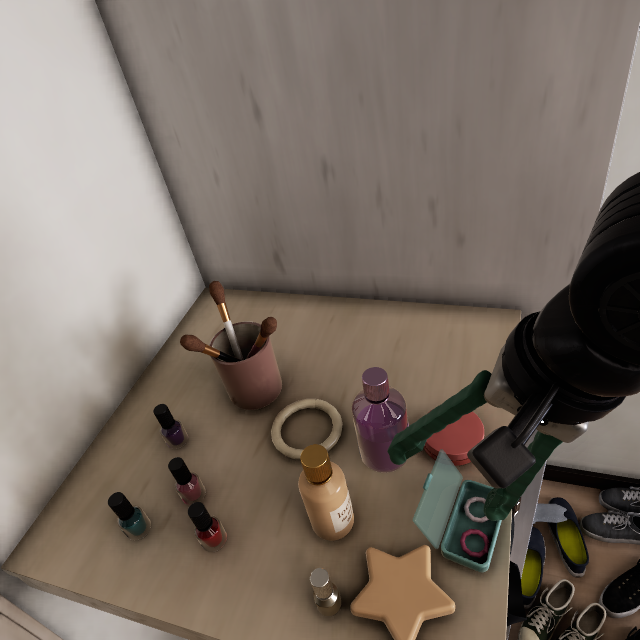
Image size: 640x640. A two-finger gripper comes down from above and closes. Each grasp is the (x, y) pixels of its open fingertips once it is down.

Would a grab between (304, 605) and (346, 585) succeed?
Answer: Yes

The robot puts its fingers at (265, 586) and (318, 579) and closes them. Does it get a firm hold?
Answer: No

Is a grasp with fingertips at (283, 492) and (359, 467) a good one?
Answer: Yes

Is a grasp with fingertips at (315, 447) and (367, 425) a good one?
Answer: No

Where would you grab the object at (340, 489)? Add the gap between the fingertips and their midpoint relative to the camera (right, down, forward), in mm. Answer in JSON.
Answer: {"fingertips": [[294, 488], [348, 471]], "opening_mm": 49, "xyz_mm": [1, 139, 449]}

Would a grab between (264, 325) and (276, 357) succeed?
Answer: Yes

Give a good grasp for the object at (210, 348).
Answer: [[245, 342], [295, 332]]

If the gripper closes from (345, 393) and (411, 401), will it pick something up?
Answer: Yes

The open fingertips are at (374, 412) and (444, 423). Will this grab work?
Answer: No

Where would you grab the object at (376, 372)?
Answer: [[353, 400], [401, 395]]

